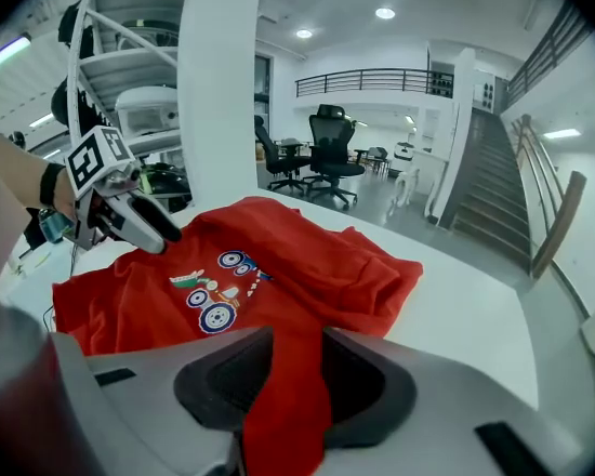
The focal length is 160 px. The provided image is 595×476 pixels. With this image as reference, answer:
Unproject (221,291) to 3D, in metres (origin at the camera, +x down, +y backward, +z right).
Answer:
(0.065, -0.184, -0.094)

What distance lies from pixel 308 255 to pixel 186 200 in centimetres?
88.9

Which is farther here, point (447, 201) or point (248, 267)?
point (447, 201)

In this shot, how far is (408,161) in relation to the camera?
379.2 centimetres

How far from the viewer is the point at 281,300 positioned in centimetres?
17.4

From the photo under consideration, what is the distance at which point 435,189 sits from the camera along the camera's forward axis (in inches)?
62.64

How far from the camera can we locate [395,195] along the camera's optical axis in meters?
2.168

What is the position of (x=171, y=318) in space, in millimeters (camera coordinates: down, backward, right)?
(87, -141, -140)

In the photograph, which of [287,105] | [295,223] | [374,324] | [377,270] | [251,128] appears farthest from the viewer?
[287,105]

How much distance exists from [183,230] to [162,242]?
11.8cm

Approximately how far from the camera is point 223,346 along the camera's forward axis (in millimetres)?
72

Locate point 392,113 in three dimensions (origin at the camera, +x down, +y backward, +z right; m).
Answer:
(-4.333, -4.380, 3.214)

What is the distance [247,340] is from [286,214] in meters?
0.237

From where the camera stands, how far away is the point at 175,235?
0.744 feet

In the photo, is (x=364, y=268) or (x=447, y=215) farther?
(x=447, y=215)

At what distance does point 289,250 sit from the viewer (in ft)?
0.709

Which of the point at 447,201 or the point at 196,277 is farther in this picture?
the point at 447,201

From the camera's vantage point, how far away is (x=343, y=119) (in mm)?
1708

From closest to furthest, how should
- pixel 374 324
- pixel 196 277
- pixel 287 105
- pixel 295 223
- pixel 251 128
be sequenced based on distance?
pixel 374 324 → pixel 196 277 → pixel 295 223 → pixel 251 128 → pixel 287 105

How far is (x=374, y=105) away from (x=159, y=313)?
22.118ft

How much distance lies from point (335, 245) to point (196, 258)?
221mm

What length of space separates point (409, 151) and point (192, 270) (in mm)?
5317

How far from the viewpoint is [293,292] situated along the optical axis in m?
0.179
